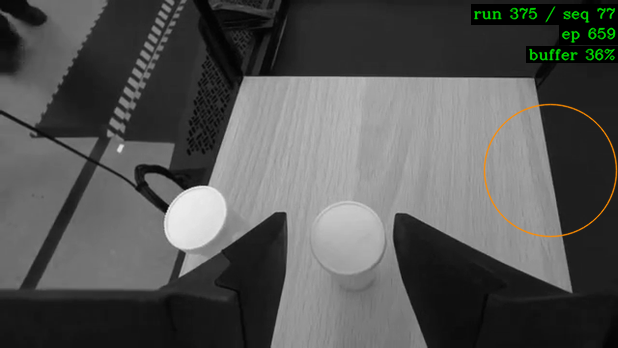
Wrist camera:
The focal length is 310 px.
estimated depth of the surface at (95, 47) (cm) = 175.8
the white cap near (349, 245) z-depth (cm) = 10.3
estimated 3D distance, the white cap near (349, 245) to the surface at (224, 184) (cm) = 11.5
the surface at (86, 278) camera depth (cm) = 115.1
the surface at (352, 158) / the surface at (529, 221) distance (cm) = 9.8
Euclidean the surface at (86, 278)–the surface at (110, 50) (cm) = 125.3
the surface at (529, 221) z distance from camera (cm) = 15.8
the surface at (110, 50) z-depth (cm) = 172.1
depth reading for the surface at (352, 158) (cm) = 19.0
